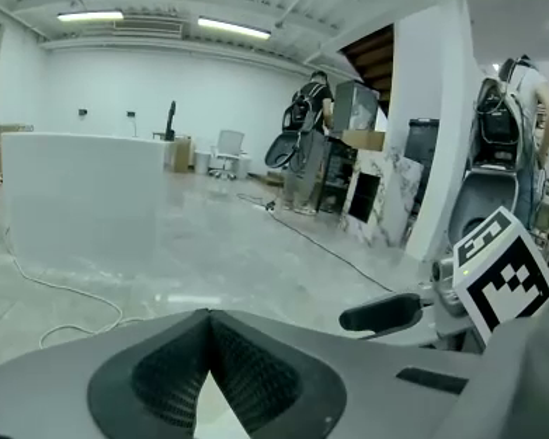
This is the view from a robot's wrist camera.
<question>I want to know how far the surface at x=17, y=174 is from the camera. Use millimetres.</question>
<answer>431</answer>
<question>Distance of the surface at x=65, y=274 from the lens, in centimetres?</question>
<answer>58.1</answer>
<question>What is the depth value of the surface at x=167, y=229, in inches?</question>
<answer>51.2</answer>
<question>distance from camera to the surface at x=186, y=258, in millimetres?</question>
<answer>1046</answer>
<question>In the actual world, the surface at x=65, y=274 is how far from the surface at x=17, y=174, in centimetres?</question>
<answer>47.8</answer>
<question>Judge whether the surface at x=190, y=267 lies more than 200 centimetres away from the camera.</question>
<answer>no</answer>
